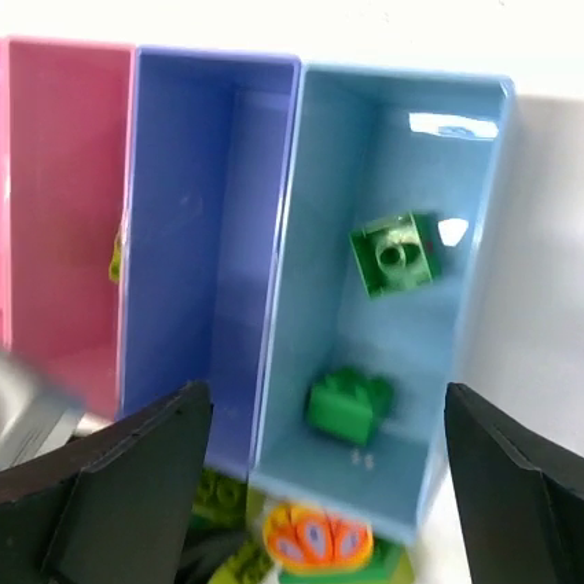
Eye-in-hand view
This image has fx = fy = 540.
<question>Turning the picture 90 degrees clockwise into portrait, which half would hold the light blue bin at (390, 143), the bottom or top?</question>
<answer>Bottom</answer>
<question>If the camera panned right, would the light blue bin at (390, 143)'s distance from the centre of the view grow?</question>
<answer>No</answer>
